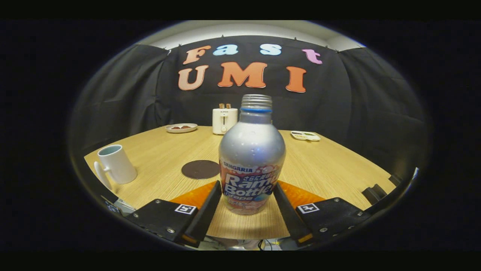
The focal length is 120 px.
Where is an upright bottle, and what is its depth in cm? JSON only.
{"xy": [251, 158], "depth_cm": 9.9}
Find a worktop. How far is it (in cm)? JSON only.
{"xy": [330, 165], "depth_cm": 29.0}
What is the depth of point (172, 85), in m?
0.888
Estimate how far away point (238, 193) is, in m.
0.118
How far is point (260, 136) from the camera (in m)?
0.103
